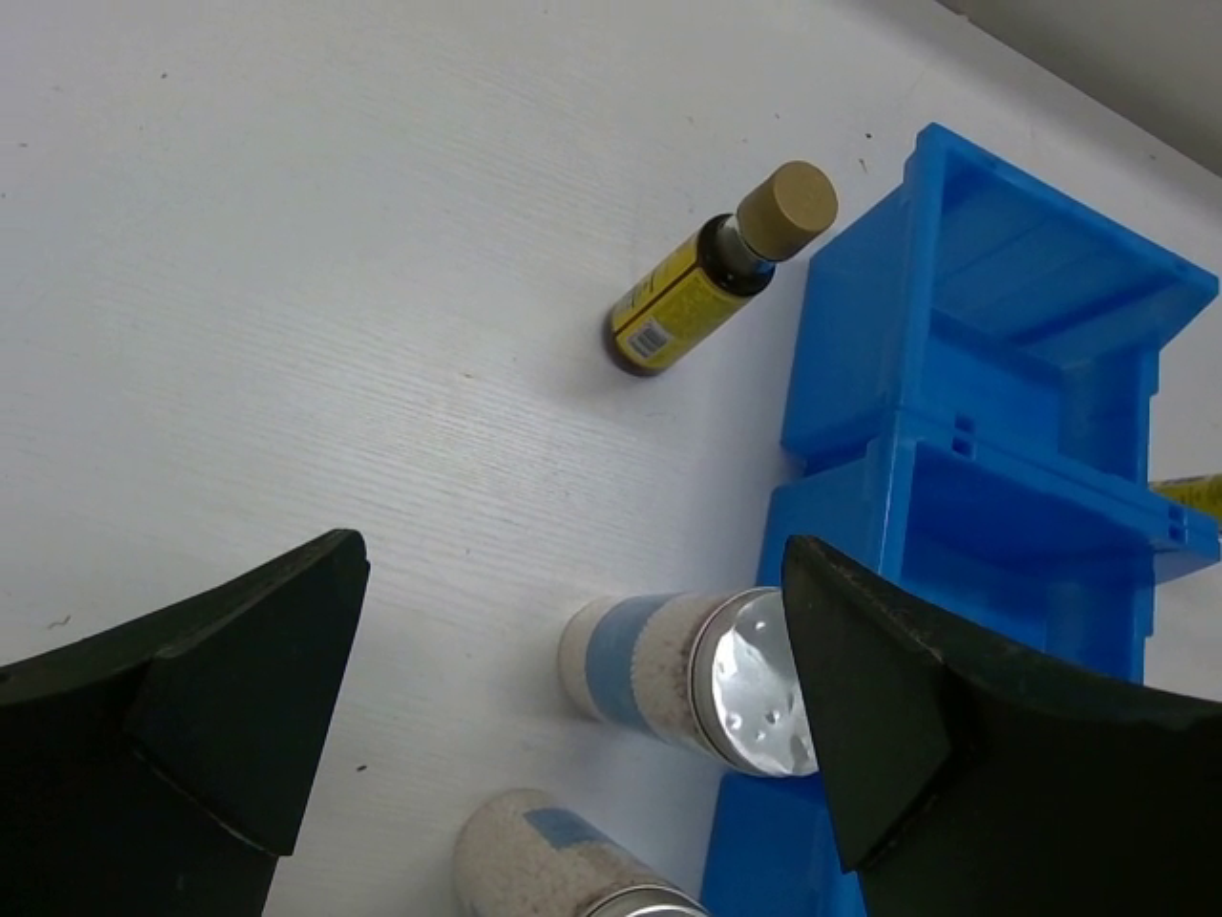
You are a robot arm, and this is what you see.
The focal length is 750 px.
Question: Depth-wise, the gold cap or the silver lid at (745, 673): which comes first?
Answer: silver lid

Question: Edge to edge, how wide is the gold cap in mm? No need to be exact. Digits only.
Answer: 36

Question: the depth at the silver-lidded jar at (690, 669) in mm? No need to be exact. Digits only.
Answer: 232

